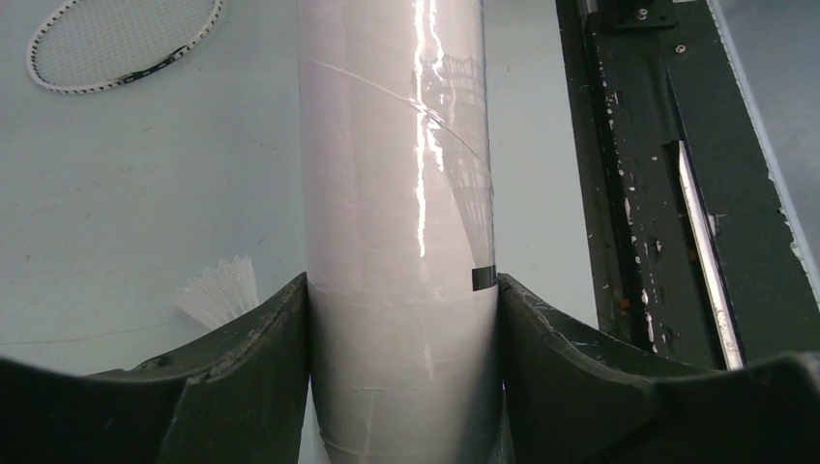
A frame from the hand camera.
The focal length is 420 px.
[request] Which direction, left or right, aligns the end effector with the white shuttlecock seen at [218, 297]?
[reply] left
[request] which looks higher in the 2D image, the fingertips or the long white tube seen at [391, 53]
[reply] the long white tube seen at [391, 53]
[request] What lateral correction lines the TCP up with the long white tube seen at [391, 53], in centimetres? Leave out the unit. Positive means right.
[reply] -0.4
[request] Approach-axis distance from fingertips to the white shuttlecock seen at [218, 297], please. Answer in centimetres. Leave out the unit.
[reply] 9.7
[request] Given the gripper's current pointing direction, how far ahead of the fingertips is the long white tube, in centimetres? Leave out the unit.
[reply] 2.4
